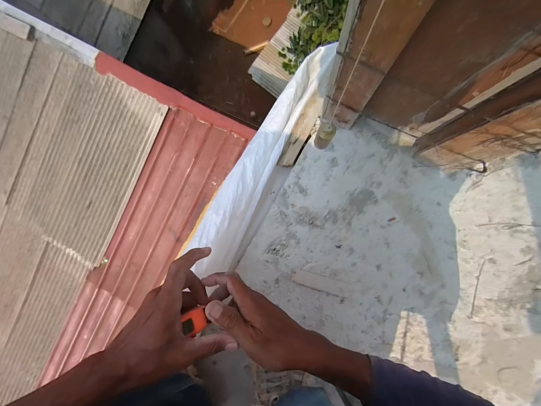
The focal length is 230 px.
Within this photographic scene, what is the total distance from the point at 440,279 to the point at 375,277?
0.382 ft

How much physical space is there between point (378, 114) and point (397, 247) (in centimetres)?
26.1

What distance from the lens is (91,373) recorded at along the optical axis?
233 mm

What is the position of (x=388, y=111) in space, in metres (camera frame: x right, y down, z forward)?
(0.214, -0.166, 0.412)

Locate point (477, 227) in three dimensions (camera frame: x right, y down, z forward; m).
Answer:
(0.397, 0.047, 0.436)

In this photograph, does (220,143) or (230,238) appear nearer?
(230,238)

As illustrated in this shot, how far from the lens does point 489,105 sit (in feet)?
0.927

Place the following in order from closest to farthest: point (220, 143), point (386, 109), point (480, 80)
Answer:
point (480, 80)
point (386, 109)
point (220, 143)

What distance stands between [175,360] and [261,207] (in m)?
0.324

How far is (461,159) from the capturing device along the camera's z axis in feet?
1.192

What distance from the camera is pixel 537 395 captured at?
1.380 ft

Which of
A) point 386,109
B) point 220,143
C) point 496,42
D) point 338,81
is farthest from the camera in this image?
point 220,143

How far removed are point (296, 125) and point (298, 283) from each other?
1.074 ft

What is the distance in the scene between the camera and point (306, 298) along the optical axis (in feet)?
1.526

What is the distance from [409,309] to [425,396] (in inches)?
8.19

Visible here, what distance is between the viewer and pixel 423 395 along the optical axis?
0.858 feet

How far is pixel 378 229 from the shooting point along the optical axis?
0.454 metres

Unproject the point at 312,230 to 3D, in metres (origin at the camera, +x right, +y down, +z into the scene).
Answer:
(0.087, 0.058, 0.472)

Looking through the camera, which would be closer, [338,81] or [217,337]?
[217,337]

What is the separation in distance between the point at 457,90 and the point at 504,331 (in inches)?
17.82

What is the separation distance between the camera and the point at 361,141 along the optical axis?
0.463 m

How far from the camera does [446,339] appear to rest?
1.426 feet
